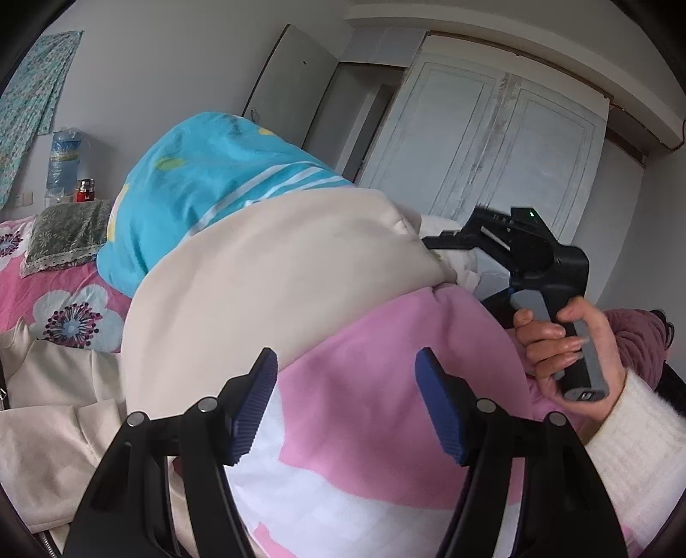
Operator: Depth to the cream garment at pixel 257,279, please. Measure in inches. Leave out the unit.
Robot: 6.6
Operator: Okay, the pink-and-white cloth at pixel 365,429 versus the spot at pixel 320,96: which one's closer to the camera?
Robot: pink-and-white cloth at pixel 365,429
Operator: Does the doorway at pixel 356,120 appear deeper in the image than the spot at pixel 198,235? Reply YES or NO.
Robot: YES.
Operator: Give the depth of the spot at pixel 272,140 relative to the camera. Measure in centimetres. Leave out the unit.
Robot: 33.3
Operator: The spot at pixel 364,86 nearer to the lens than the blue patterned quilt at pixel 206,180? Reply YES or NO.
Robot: NO.
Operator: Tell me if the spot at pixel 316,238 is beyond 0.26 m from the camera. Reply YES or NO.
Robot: NO.
